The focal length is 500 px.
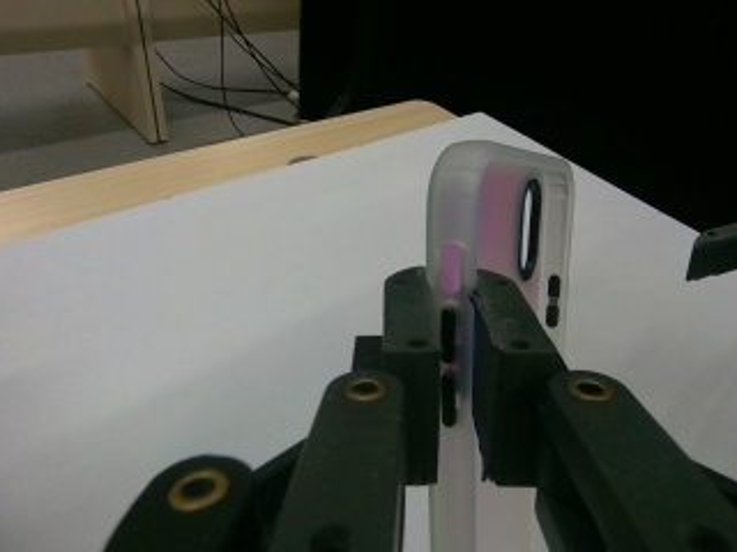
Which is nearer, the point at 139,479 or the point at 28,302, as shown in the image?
the point at 139,479

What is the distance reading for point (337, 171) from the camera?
473 millimetres

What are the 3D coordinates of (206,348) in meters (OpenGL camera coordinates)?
(-0.095, -0.043, -0.302)

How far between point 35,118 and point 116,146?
1.044 ft

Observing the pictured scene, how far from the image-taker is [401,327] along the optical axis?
8.6 cm

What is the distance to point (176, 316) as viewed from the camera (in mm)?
318

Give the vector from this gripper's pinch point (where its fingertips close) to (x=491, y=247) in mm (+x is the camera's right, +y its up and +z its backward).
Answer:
(11, 14, -5)

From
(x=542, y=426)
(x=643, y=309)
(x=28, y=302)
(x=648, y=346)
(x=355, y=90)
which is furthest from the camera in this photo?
(x=355, y=90)

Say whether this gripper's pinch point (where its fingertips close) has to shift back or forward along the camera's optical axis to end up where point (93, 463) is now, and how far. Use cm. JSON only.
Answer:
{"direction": "forward", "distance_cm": 13.1}

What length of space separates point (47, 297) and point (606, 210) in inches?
18.26

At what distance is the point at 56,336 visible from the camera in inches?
11.62

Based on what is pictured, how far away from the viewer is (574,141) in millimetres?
1042

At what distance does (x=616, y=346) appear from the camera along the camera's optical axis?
0.345 m

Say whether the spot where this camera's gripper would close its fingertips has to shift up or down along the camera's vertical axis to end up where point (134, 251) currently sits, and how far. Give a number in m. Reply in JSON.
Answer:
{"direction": "up", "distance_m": 0.024}

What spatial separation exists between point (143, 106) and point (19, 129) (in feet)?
1.368

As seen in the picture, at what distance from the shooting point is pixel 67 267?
1.108 ft

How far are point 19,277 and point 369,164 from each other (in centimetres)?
29.4

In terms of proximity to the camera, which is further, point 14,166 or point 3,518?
point 14,166

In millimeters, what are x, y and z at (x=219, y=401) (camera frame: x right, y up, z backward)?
(-80, -68, -277)

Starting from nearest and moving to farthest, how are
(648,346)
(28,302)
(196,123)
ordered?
(28,302), (648,346), (196,123)

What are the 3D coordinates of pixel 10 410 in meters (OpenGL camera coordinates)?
(-0.175, -0.066, -0.257)

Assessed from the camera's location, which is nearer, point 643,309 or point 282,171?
point 643,309

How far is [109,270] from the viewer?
34.0cm

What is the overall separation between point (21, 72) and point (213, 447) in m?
2.282

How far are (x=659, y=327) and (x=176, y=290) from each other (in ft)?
1.140

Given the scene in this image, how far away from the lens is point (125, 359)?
289 millimetres

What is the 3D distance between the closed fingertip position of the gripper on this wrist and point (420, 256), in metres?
0.282
